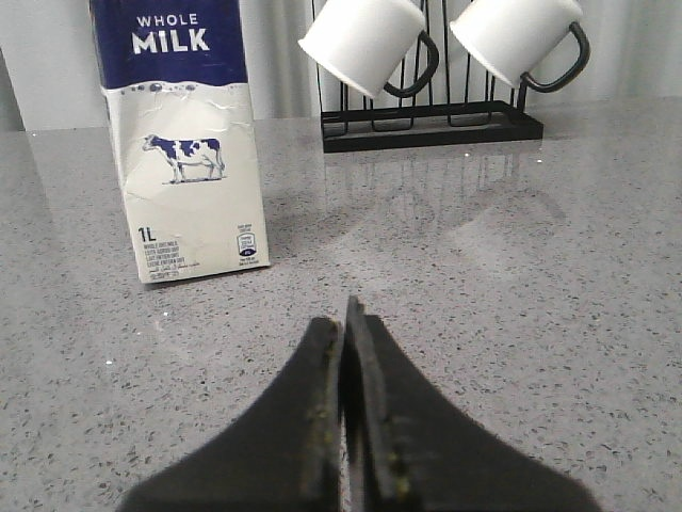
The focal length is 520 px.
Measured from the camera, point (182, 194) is 29cm away.
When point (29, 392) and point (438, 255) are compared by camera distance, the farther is point (438, 255).
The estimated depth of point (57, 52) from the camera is 65cm.
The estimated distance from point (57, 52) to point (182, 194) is 50cm.
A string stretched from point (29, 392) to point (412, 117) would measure 49cm.
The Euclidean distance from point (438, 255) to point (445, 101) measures 39cm.
